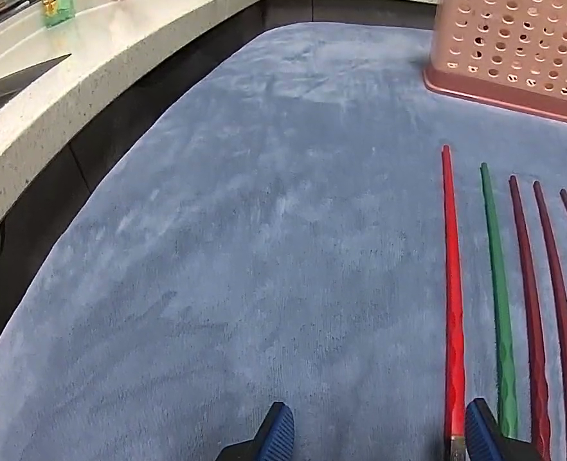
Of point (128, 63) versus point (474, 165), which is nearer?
point (474, 165)

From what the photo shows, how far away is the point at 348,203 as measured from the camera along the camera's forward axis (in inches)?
9.00

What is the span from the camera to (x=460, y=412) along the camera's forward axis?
0.133 m

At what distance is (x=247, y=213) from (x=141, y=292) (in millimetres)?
74

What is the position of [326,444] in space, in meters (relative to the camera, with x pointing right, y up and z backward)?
(0.014, -0.081, -0.135)

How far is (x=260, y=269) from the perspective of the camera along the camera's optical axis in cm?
20.0

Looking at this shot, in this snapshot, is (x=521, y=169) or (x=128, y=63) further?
(x=128, y=63)

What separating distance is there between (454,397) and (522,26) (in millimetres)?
305

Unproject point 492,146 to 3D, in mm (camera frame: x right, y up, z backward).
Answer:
(154, 70, -268)

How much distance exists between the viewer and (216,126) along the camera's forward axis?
30.9 cm

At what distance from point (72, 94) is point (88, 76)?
25 millimetres

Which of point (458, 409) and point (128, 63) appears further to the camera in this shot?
point (128, 63)

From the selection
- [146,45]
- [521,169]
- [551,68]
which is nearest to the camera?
[521,169]

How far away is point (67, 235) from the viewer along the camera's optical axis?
9.57 inches

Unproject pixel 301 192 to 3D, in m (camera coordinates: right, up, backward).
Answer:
(0.011, 0.023, -0.239)

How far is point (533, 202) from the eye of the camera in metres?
0.222

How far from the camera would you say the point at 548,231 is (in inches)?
7.88

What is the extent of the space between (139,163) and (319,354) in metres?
0.207

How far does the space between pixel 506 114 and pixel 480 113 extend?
0.030 metres

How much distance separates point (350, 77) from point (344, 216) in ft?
0.659

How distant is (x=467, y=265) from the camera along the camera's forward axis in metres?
0.189

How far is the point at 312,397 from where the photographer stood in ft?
0.489

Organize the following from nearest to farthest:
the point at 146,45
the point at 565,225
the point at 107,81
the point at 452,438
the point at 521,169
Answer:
1. the point at 452,438
2. the point at 565,225
3. the point at 521,169
4. the point at 107,81
5. the point at 146,45
